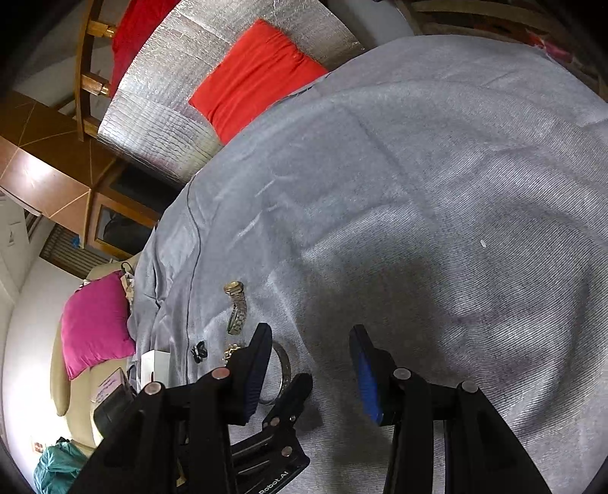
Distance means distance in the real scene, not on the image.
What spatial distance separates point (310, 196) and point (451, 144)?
0.16 m

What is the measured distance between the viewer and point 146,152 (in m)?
0.76

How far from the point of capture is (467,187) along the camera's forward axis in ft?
0.45

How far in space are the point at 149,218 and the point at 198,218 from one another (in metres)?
0.52

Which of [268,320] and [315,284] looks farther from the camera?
[268,320]

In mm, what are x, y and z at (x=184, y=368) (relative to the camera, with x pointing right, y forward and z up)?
(-216, 342, -175)

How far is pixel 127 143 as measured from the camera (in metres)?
0.68

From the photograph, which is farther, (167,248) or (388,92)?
(167,248)

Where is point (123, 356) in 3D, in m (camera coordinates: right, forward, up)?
(-0.626, 0.565, -0.300)

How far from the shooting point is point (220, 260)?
37.3cm

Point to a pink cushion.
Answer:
[95,326]

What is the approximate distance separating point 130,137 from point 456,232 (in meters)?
1.14

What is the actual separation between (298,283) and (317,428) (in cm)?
12.6

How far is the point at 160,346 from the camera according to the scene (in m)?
0.46

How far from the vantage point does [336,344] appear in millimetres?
165

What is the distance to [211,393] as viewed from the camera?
0.07 metres

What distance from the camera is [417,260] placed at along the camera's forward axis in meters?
0.15

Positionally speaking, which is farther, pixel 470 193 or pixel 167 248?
pixel 167 248
